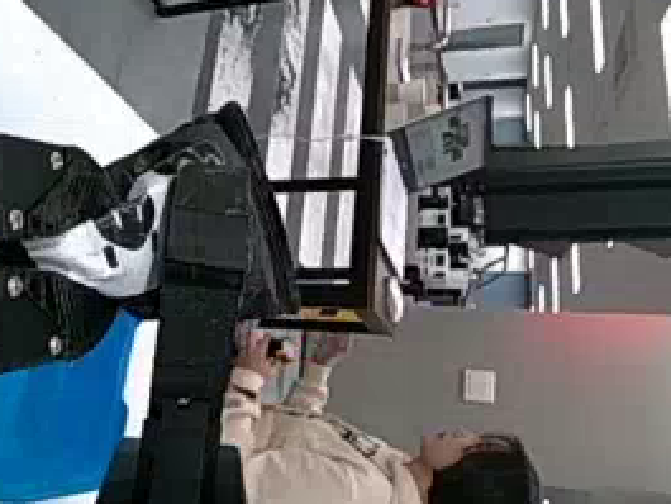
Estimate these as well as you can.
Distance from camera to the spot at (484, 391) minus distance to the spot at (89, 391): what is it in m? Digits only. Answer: 1.76
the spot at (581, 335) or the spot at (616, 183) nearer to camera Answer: spot at (616, 183)
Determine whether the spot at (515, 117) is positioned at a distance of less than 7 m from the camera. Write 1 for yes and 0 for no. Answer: 0
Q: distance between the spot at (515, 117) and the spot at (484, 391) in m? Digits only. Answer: 8.35
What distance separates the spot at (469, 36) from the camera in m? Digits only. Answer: 9.83
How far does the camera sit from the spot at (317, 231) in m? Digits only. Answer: 4.10
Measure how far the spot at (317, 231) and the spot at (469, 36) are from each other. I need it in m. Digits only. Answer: 7.24
